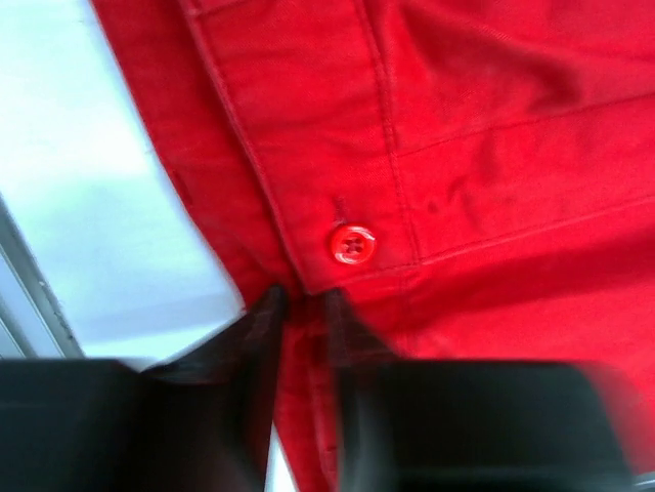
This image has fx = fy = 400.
Prompt: what is the distance from camera to the red button @ 351,244 minus the distance to the surface at 145,83
Use mm.
Response: approximately 24 mm

Prompt: Report the depth value at the surface at 418,114. Use mm.
Response: approximately 113 mm

Prompt: At what distance from the camera does the surface at 87,193 appear? Use mm.
Response: approximately 120 mm

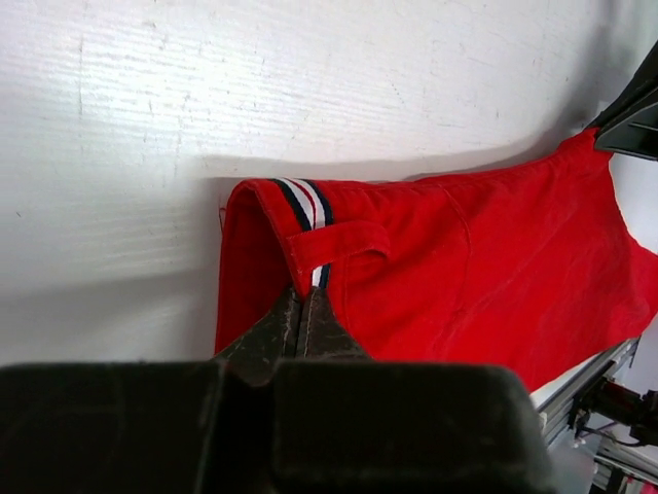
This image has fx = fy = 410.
Prompt: what is the distance from camera to the surface at 481,22 minus the distance to the surface at 527,426
Use mm.
Response: approximately 205 mm

Prompt: Report the depth value at the waistband @ 308,220. Use mm.
Response: approximately 149 mm

Prompt: At what distance from the camera does the surface at 271,174 appear? Use mm.
Response: approximately 171 mm

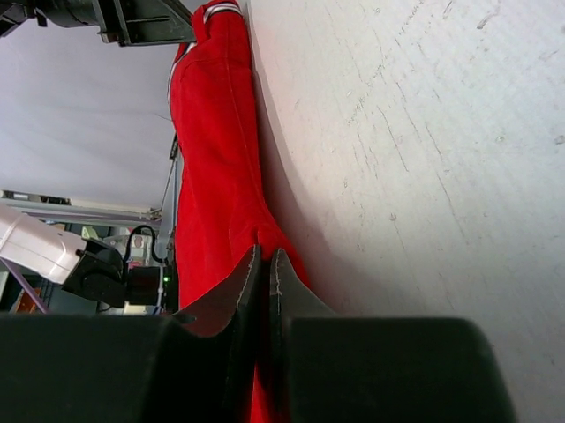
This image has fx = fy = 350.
Prompt: what is the distance from camera to the surface at 231,211 minus the distance to the surface at 322,294
Use mm.
Response: approximately 66 mm

Prompt: Report the depth value at the surface at 140,299. Use mm.
Response: approximately 526 mm

Prompt: At what distance from the camera does the surface at 255,22 appear? Use mm.
Response: approximately 309 mm

